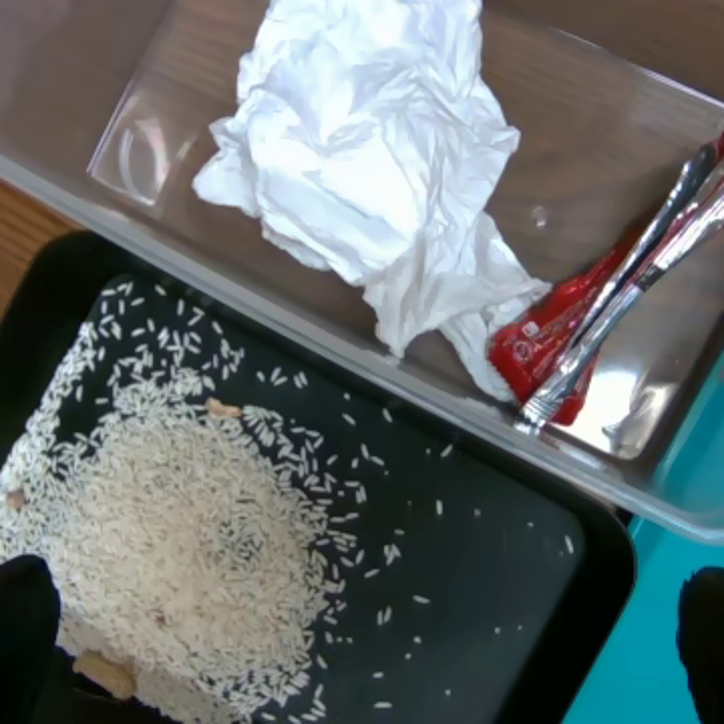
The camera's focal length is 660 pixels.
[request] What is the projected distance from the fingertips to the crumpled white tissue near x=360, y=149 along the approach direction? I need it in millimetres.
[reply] 208
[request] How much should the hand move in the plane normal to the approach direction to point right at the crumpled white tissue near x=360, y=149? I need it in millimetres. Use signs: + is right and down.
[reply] (-4, -33)
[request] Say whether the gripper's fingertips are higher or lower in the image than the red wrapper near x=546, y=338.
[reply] lower
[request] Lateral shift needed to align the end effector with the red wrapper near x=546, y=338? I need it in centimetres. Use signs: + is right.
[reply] 7.0
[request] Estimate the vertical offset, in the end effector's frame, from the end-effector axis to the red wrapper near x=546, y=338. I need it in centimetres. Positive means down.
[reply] 3.3
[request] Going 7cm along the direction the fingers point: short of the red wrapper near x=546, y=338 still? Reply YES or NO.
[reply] YES
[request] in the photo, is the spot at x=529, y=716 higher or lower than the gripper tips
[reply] lower
